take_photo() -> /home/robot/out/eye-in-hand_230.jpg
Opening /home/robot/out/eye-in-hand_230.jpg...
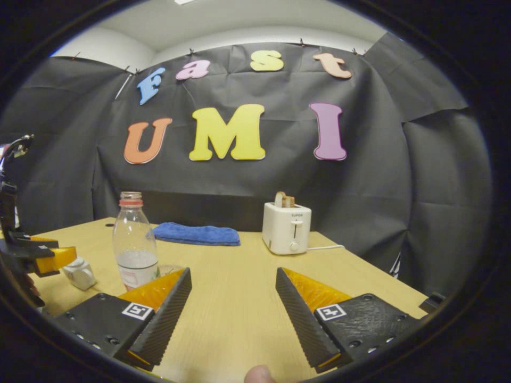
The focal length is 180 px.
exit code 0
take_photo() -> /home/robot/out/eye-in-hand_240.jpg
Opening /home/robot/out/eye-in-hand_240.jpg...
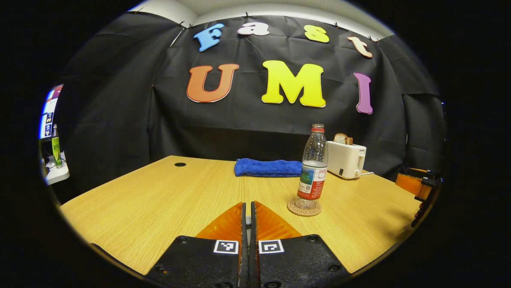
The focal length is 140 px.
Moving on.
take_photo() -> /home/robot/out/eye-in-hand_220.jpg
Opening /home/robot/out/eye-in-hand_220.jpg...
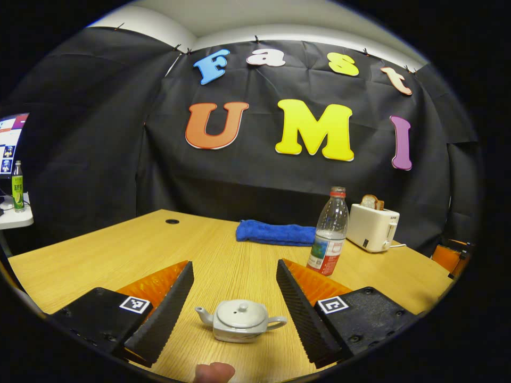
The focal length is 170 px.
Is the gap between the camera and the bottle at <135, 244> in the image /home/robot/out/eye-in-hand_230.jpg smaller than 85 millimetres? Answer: No
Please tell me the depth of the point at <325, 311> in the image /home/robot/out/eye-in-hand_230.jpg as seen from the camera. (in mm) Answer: Depth: 65 millimetres.
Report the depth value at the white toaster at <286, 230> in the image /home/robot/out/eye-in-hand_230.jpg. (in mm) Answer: About 477 millimetres.
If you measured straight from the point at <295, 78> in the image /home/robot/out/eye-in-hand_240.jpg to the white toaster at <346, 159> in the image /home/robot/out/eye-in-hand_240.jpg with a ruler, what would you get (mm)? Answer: Roughly 530 millimetres.
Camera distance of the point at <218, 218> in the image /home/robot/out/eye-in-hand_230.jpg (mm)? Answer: Maybe 744 millimetres.
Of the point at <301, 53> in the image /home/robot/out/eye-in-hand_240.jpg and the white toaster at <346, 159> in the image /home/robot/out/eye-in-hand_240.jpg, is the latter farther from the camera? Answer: No
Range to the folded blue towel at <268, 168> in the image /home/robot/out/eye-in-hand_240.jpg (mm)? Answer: The depth is 520 millimetres.
